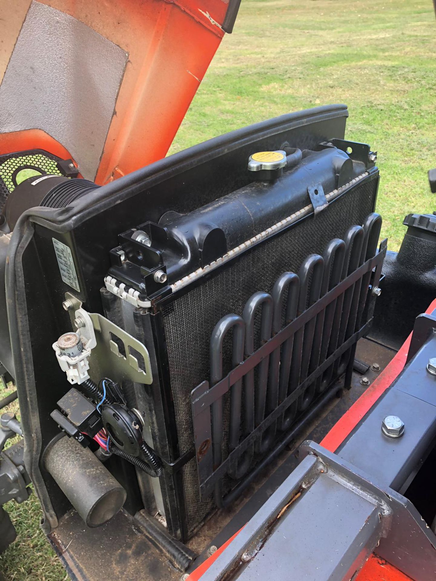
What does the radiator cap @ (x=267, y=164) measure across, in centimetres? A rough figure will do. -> 6
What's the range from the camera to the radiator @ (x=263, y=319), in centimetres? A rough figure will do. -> 94
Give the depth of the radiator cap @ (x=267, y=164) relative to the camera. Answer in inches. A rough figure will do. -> 37
